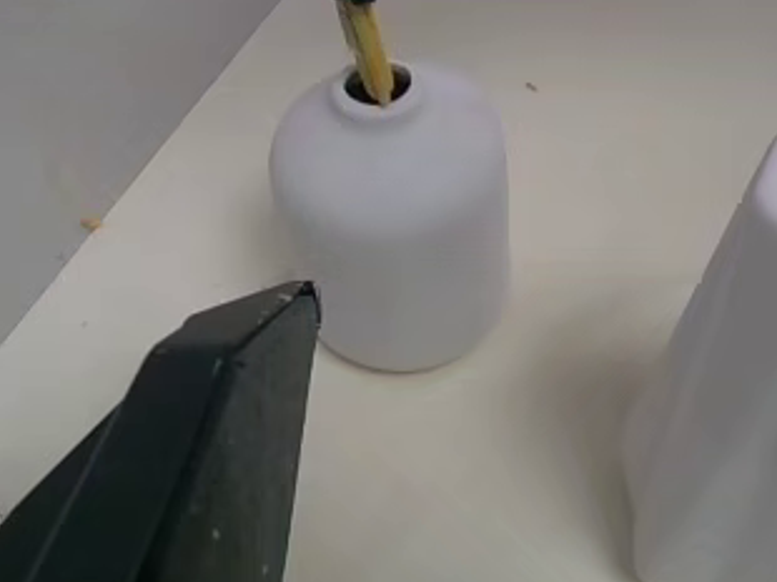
What's the short round white ceramic vase located at 387,191's width? A rough figure will do. 0.07m or so.
